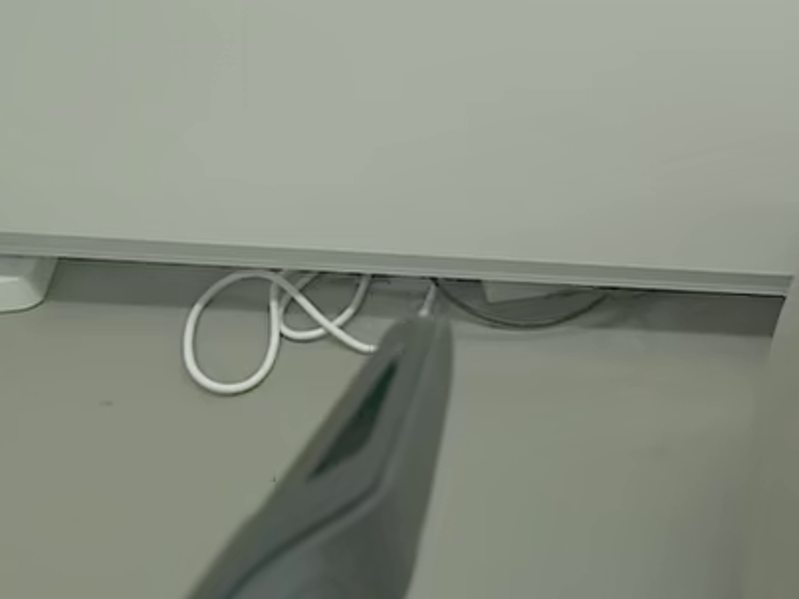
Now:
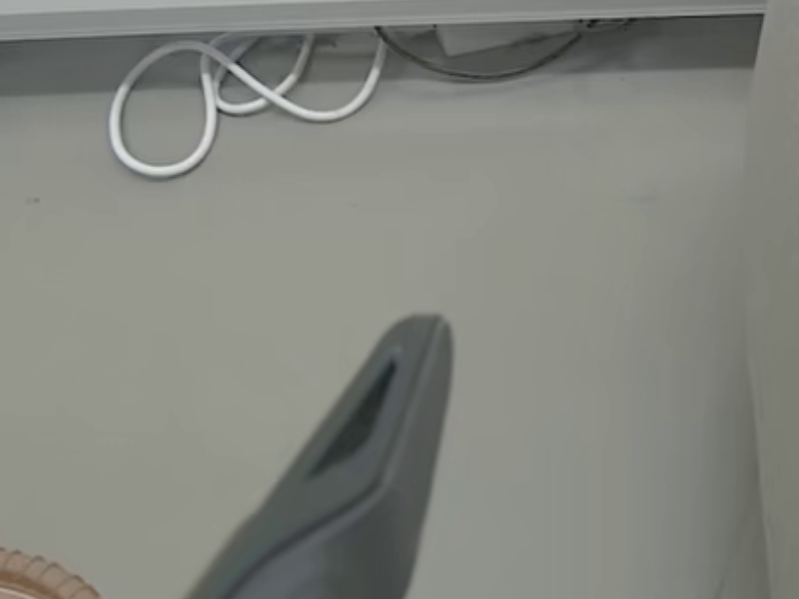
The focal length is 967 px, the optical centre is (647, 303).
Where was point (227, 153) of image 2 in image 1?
[285, 376]
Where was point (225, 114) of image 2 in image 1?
[287, 339]
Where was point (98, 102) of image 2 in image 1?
[174, 316]
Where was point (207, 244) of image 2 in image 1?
[251, 460]
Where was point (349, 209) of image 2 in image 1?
hidden
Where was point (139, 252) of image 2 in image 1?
[189, 461]
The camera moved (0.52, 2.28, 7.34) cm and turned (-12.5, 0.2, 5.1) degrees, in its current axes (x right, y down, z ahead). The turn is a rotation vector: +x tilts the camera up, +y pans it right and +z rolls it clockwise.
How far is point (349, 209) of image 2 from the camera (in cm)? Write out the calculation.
Match in image 1: hidden, so can't triangulate
Depth ≈ 64.6 cm
